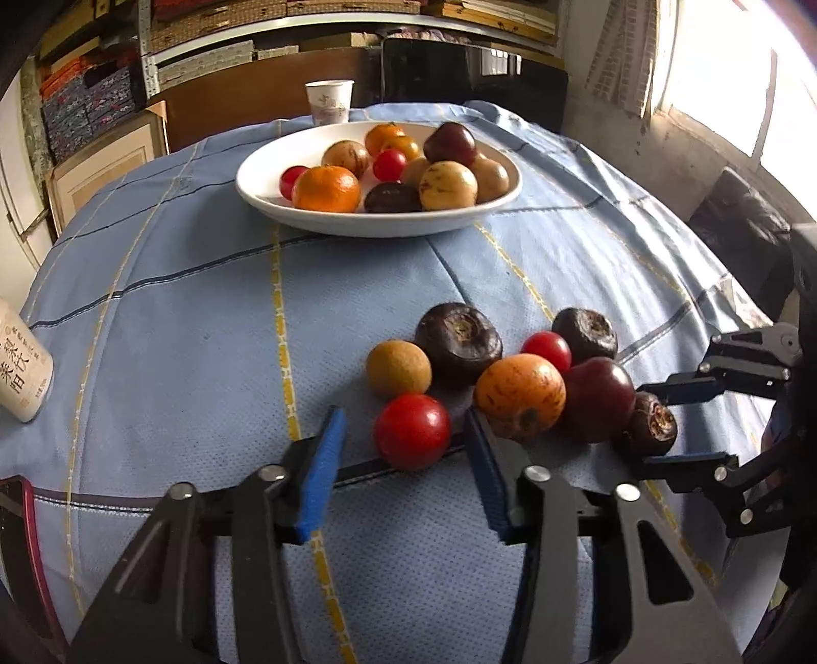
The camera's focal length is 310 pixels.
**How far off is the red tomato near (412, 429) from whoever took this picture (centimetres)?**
10.5cm.

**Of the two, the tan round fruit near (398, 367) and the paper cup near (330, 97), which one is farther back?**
The paper cup.

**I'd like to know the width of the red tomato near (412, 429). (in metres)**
0.028m.

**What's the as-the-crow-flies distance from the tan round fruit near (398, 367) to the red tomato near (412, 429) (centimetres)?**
2.9cm.

